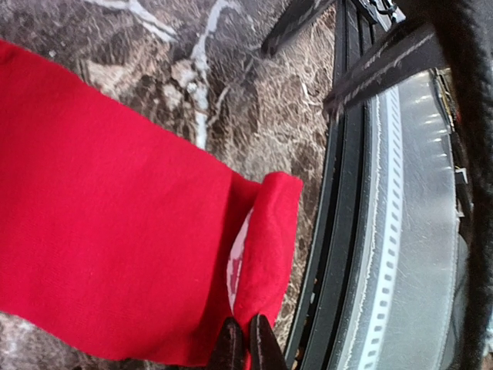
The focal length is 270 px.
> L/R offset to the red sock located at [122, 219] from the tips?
My estimate is 40 mm to the left.
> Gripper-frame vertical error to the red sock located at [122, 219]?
Go 42 mm up.
